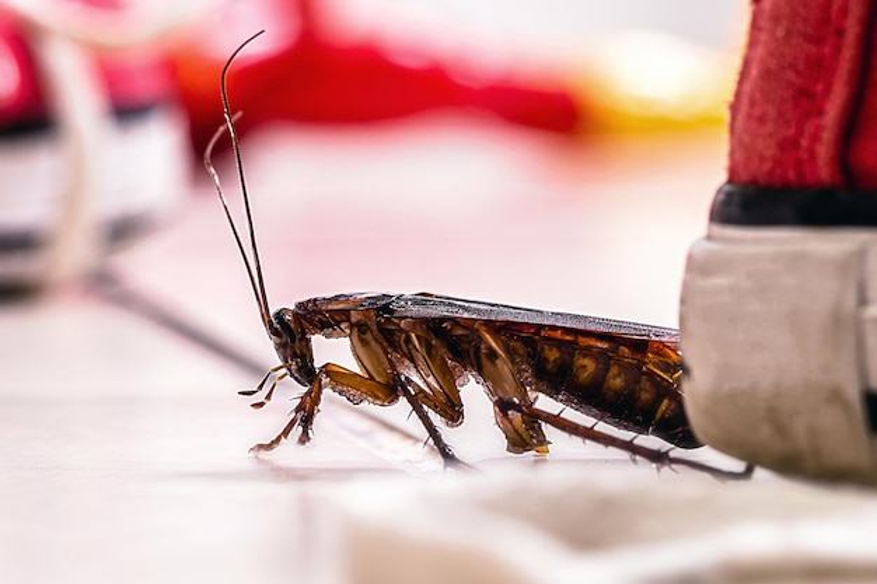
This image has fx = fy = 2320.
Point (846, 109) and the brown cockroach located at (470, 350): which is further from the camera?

The brown cockroach located at (470, 350)

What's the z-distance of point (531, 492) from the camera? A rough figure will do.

15 centimetres

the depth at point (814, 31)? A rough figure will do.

16 centimetres

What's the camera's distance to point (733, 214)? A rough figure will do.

17 centimetres

